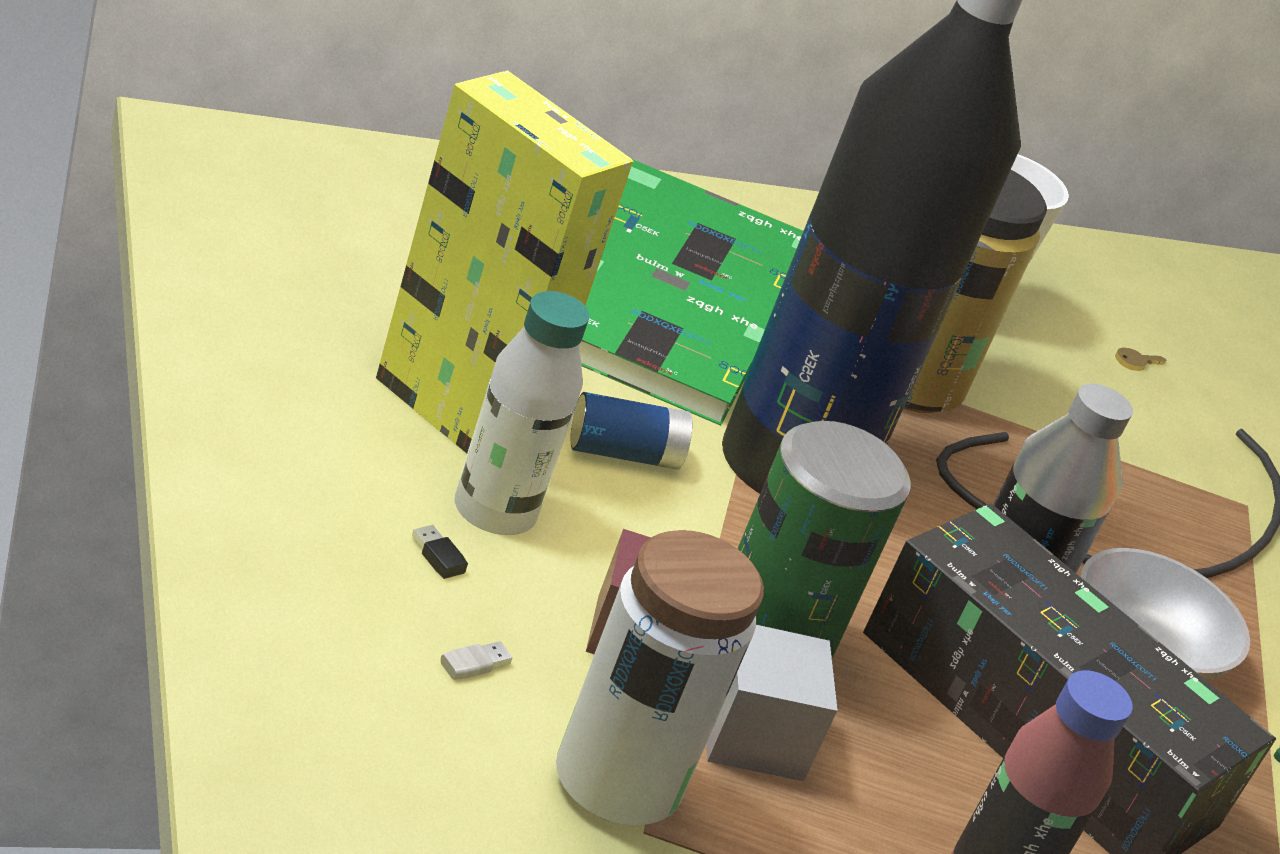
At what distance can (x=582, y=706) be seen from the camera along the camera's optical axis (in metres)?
0.955

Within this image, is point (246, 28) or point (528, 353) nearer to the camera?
point (528, 353)

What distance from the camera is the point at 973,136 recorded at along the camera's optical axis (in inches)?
42.19

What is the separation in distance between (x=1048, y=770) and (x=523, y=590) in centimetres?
28.6

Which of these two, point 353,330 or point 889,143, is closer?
point 889,143

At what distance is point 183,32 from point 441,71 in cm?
17.9

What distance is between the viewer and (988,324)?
128.2 cm

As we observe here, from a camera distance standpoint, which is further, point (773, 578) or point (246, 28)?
point (246, 28)

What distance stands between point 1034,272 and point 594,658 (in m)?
0.668

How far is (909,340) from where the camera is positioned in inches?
44.94

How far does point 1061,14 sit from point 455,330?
0.665 m

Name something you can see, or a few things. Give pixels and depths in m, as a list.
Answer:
- bottle [524, 418]: 1.069 m
- bowl [1173, 607]: 1.212 m

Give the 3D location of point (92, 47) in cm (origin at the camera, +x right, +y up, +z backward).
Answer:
(-36.6, 25.3, -143.8)

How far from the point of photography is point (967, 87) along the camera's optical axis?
1066mm

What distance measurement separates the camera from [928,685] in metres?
1.108

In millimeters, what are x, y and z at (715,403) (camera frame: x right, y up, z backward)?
(44, 14, -1244)

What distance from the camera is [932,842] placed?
1022 mm

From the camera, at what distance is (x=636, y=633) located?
2.988 feet
